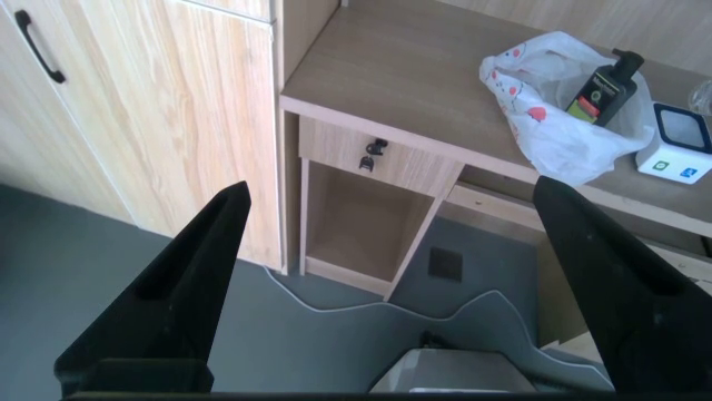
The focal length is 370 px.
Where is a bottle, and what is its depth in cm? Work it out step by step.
Position in the image: (609, 88)
Edges: (593, 74), (625, 102)
Size in the image = sqrt((625 - 593)^2 + (102 - 74)^2) = 43 px
Physical size: about 6.7 cm
Distance = focal length * physical size / size in the image = 370 * 6.7 / 43 = 57.7 cm
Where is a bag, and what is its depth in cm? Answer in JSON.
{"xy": [592, 145], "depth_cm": 51.8}
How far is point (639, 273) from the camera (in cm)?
8.7
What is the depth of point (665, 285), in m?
0.083
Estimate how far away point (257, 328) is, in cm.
101.0
